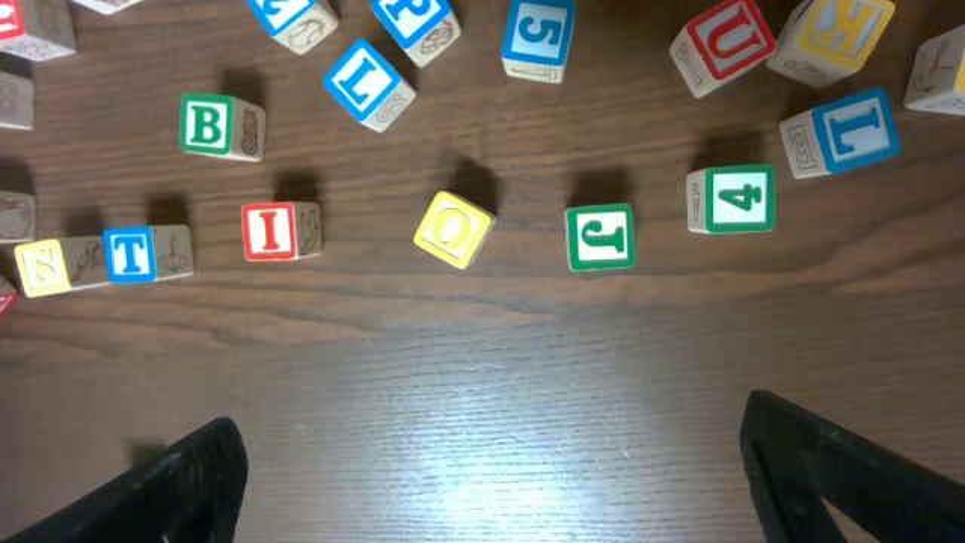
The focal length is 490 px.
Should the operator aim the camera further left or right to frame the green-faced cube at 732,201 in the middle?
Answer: right
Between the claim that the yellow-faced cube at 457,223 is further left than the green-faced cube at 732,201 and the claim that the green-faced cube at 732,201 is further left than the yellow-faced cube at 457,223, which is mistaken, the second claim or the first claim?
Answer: the second claim
